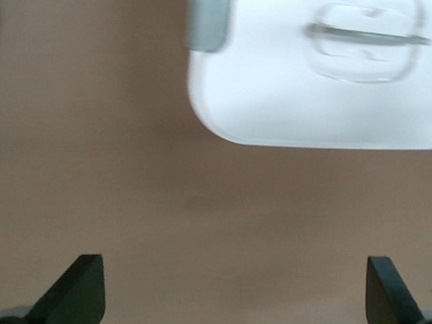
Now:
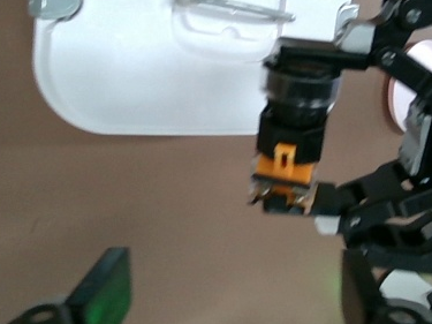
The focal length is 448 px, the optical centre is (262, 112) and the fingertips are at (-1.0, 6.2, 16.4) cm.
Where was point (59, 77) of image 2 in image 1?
[208, 99]
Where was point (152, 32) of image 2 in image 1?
[287, 58]
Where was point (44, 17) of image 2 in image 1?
[197, 50]
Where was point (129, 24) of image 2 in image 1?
[267, 53]
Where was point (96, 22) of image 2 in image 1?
[239, 53]
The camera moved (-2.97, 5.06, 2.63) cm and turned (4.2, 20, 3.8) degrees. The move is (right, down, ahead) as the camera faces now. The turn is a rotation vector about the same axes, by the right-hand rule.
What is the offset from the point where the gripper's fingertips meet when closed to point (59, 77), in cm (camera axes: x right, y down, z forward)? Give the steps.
Same point in image 1: (208, 99)
Lens distortion: small
With the camera's turn undone = (208, 99) rotated by (-4.2, -20, -3.8) degrees = (35, 142)
Disparity in y = 142 - 77 = 65 px
Pixels from centre = 142 - 112 = 30 px
Depth = (focal length * move down - pixels from centre * move ahead) / disparity = (448 * 5.06 - 30 * 2.63) / 65 = (2266.88 - 78.9) / 65 = 2187.98 / 65 = 33.7 cm
Right of the camera = (x - centre x) * depth / focal length = (59 - 262) * 33.7 / 448 = -15.3 cm
Down from the camera = (y - centre y) * depth / focal length = (77 - 112) * 33.7 / 448 = -2.6 cm
From the fingertips = (right, down, depth) - fingertips = (-15.3, -2.6, 33.7) - (-1.0, 6.2, 16.4) = (-14.3, -8.8, 17.3) cm
Between the fingers? no
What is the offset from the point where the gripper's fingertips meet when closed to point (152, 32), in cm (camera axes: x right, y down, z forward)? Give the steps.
Same point in image 1: (287, 58)
Lens distortion: small
With the camera's turn undone = (287, 58) rotated by (-4.2, -20, -3.8) degrees = (124, 94)
Disparity in y = 94 - 32 = 62 px
Pixels from centre = 94 - 112 = -18 px
Depth = (focal length * move down - pixels from centre * move ahead) / disparity = (448 * 5.06 - (-18) * 2.63) / 62 = (2266.88 - (-47.34)) / 62 = 2314.22 / 62 = 37.3 cm
Right of the camera = (x - centre x) * depth / focal length = (152 - 262) * 37.3 / 448 = -9.2 cm
Down from the camera = (y - centre y) * depth / focal length = (32 - 112) * 37.3 / 448 = -6.7 cm
From the fingertips = (right, down, depth) - fingertips = (-9.2, -6.7, 37.3) - (-1.0, 6.2, 16.4) = (-8.2, -12.9, 20.9) cm
Between the fingers? no
